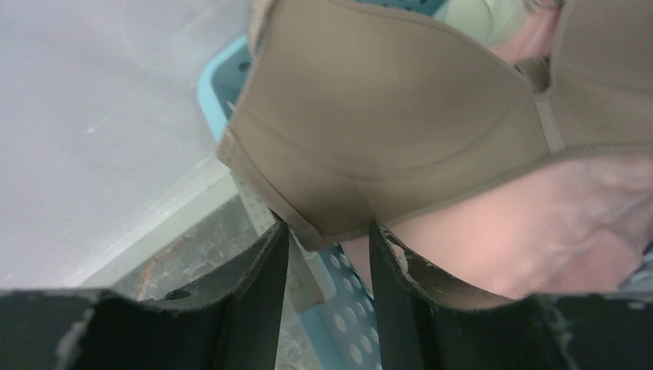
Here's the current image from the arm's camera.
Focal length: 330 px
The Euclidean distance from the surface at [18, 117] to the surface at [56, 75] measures 0.032 meters.
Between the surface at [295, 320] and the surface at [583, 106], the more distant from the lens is the surface at [295, 320].
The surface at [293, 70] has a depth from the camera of 0.154 meters.
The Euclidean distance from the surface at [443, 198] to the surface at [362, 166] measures 0.041 meters.
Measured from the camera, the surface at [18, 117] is 0.162 meters away.
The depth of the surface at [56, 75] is 0.155 meters.
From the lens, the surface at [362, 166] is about 0.149 meters away.
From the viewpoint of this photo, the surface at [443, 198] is 0.153 meters away.
